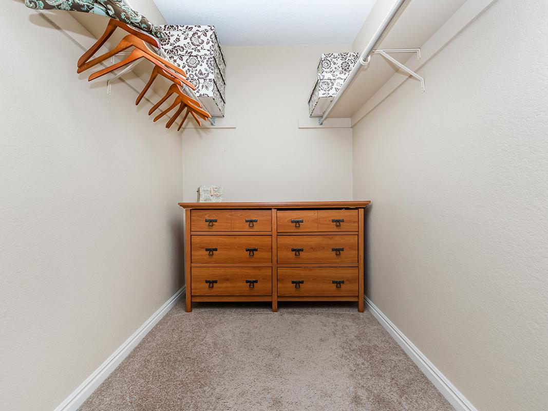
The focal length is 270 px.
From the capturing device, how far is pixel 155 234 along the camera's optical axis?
6.45 ft

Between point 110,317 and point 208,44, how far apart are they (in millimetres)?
1863

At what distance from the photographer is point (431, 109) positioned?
134 cm

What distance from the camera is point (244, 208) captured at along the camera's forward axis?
2136mm

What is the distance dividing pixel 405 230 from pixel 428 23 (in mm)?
1067

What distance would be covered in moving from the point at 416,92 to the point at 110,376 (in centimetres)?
220

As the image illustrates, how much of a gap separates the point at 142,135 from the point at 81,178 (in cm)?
67

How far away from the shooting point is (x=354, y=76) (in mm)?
1629

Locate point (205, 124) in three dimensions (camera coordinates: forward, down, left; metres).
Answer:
(2.54, -0.77, 0.66)

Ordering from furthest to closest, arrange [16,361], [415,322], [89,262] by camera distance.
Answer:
[415,322]
[89,262]
[16,361]

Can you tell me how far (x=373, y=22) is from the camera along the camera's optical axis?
6.48ft

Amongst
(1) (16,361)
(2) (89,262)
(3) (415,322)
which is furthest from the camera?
(3) (415,322)

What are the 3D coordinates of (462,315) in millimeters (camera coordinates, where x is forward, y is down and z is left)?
(1122, 461, -787)

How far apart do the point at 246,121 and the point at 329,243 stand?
1404mm

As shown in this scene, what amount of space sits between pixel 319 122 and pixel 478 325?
2002 mm

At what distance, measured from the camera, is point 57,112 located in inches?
41.6

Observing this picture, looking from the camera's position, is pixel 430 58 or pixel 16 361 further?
pixel 430 58

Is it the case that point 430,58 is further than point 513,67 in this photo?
Yes

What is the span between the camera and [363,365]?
145cm

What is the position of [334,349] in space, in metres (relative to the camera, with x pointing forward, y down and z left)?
(1.60, 0.86, -0.36)

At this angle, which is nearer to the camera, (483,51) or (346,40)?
(483,51)

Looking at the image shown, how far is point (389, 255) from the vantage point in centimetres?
184

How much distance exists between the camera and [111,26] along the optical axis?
1.07 meters
